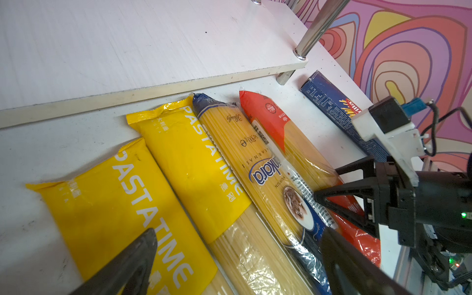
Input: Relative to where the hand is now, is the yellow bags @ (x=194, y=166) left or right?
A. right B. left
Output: B.
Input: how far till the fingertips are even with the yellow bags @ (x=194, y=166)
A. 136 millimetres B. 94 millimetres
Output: B.
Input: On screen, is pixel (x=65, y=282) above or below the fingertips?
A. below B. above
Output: A.
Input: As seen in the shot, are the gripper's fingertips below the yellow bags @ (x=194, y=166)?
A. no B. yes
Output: B.
